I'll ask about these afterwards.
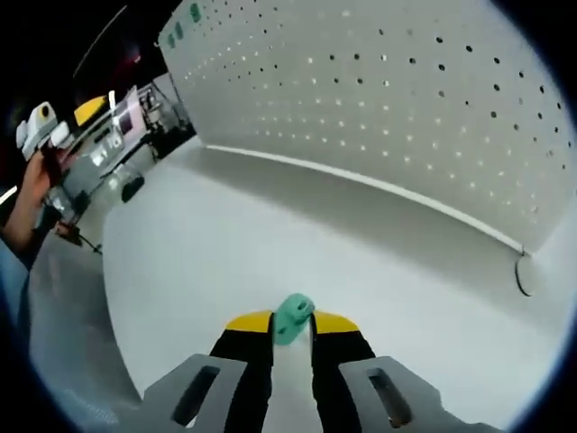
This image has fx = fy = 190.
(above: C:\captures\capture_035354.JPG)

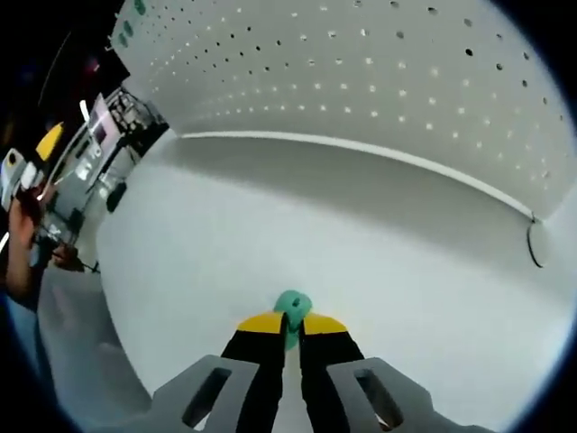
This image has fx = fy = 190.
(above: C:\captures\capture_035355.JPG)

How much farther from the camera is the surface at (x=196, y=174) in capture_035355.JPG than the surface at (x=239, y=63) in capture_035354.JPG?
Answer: 2.9 in.
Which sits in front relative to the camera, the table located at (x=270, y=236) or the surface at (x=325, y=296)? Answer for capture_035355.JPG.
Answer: The surface at (x=325, y=296).
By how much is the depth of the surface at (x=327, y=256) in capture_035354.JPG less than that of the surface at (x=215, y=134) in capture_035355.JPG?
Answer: 5.3 in.
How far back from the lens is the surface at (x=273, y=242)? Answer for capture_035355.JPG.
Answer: 6.5 in.
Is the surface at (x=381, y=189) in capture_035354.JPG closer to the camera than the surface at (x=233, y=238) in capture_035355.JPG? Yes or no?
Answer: No.
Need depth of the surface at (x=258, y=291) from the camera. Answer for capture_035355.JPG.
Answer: 5.7 in.
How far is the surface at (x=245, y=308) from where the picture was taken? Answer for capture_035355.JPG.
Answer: 5.6 in.
